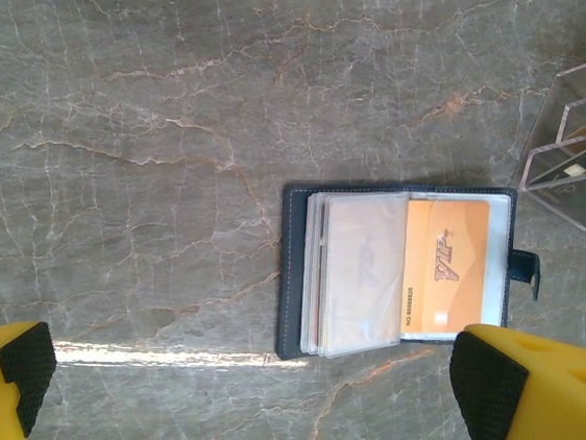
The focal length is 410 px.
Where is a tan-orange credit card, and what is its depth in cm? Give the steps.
Location: (447, 230)
Endpoints: (440, 332), (449, 201)
Span in pixels = sqrt((449 - 440)**2 + (332 - 201)**2) = 131 px
Physical span ~ 8.5 cm
Depth = focal length * physical span / span in pixels = 410 * 8.5 / 131 = 26.6 cm
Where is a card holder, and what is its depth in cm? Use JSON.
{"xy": [519, 263], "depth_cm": 26.6}
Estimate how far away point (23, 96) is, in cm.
18.5
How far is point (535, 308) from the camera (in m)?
0.31
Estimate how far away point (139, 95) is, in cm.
20.1
